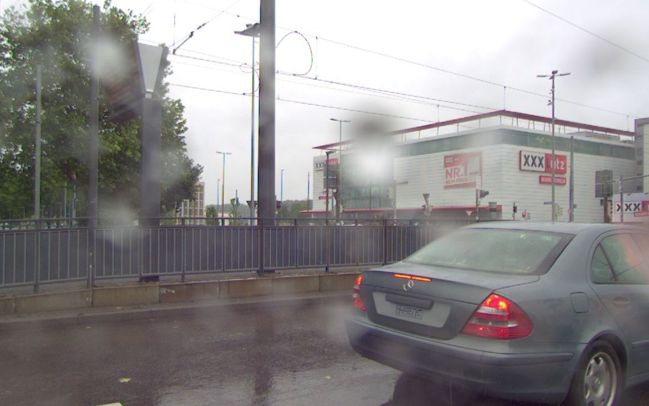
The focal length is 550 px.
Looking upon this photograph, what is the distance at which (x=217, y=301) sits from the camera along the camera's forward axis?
8033mm

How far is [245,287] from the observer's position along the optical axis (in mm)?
8842

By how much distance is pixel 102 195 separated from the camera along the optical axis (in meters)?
35.6

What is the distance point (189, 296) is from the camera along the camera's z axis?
8.21 m

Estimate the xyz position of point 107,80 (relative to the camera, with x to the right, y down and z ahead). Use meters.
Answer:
(-3.71, -2.01, 9.05)

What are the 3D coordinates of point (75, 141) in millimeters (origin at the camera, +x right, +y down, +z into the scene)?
(-15734, -3777, 33014)

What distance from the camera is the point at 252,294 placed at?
8.73 meters

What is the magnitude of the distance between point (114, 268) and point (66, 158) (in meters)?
30.2

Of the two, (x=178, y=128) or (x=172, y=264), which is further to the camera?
(x=178, y=128)

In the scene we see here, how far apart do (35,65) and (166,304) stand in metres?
3.66

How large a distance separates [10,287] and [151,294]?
1.92 metres

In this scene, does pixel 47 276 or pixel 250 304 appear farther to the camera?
pixel 250 304

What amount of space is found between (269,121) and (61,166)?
1247 inches

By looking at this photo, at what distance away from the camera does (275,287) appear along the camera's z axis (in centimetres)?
924

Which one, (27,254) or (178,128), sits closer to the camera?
(27,254)

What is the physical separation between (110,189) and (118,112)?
94.6 feet

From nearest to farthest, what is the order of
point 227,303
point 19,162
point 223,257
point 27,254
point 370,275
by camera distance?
point 370,275, point 27,254, point 227,303, point 223,257, point 19,162

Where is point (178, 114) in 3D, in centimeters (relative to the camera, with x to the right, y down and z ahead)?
(-1049, -613, 3865)

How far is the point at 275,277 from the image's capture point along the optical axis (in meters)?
9.20

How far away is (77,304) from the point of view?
7131 millimetres

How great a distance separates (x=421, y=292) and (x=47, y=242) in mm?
5430

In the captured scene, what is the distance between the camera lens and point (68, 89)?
3390cm

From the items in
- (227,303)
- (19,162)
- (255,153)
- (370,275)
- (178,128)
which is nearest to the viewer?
(370,275)
